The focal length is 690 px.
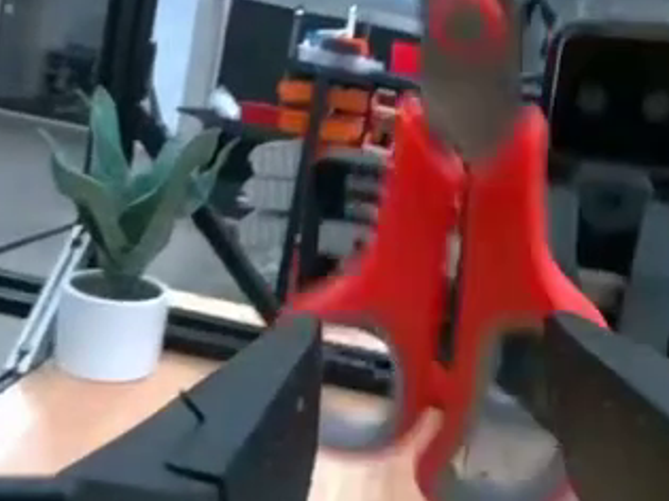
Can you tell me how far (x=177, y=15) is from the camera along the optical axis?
15.701 ft

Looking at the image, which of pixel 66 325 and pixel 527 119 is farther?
pixel 66 325

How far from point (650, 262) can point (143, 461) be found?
0.149 m

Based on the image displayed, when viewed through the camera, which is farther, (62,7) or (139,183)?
(62,7)

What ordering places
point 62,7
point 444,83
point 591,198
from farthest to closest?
point 62,7, point 591,198, point 444,83

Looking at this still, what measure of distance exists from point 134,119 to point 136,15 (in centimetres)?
9.7

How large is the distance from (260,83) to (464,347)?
402.5 cm

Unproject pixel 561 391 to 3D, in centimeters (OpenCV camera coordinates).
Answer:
(3.3, 2.0, 9.9)

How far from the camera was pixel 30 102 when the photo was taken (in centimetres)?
509.0

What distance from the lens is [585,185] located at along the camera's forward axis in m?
0.209

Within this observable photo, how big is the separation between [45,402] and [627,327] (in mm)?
513

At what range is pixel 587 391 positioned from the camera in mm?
89

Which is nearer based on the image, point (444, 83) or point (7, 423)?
point (444, 83)

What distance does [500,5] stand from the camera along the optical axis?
110 mm

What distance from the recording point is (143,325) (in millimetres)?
617

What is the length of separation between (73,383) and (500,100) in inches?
22.13

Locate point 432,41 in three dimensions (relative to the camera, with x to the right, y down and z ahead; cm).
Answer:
(1.7, -3.6, 11.6)

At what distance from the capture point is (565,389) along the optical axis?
0.097m

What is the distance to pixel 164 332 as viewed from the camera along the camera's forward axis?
706 millimetres

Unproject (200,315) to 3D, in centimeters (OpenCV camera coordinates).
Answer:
(-14.6, 7.0, 76.5)

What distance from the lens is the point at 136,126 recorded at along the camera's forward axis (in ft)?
2.174

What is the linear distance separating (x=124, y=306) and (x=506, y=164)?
0.527 meters

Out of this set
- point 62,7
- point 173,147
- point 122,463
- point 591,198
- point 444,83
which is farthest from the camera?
point 62,7
